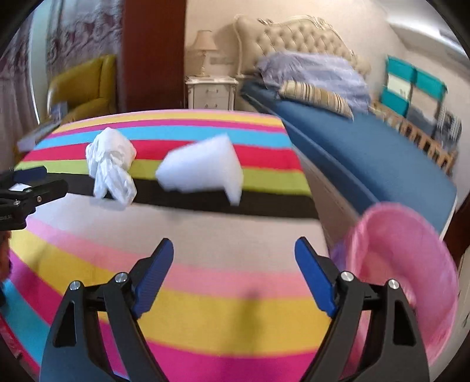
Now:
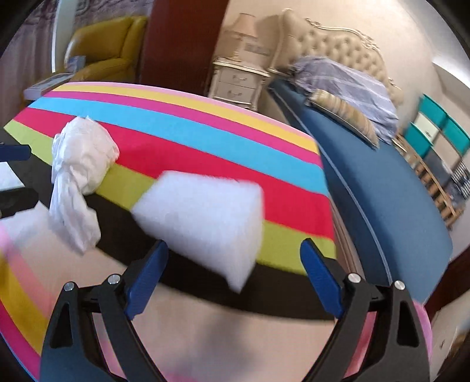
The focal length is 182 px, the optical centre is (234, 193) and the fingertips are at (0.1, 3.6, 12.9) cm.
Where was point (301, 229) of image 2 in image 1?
[272, 168]
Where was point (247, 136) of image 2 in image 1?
[224, 125]
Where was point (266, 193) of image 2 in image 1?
[242, 153]
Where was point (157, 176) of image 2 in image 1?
[165, 156]
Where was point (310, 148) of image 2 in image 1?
[276, 123]
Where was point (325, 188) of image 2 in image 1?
[290, 144]
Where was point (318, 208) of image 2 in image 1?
[285, 156]
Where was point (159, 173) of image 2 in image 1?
[165, 155]
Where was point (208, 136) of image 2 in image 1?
[195, 131]
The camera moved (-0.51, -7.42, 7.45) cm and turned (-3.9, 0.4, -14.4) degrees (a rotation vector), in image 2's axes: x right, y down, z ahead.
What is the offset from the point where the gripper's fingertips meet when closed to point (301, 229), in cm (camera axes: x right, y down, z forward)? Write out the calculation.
In image 1: (272, 168)
Lens distortion: small
Without the rotation = (272, 168) rotated by (3.9, -0.4, 14.4) degrees = (278, 166)
Shift in y = 166 - 229 = -63 px
Pixels from centre = 166 - 193 = -27 px
Depth = (focal length · move down - pixels from centre · move ahead) / shift = (182 · (-7.42) - (-27) · 7.45) / (-63) = (-1350.44 - (-201.15)) / (-63) = -1149.29 / (-63) = 18.2 cm
Right of the camera ≈ 7.1 cm
Down from the camera ≈ 3.9 cm
Offset = (right, down, depth) - fingertips = (7.1, 3.9, 18.2) - (0.1, 3.6, 12.9) = (7.0, 0.3, 5.3) cm
Between the fingers? no
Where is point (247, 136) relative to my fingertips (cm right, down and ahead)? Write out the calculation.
In image 1: (224, 125)
Lens distortion: too large to triangulate
Estimated depth ≈ 26.4 cm
Right of the camera ≈ 2.0 cm
Down from the camera ≈ -8.6 cm
Offset = (right, down, depth) - fingertips = (2.0, -8.6, 26.4) - (0.1, 3.6, 12.9) = (1.9, -12.2, 13.5) cm
Between the fingers? no
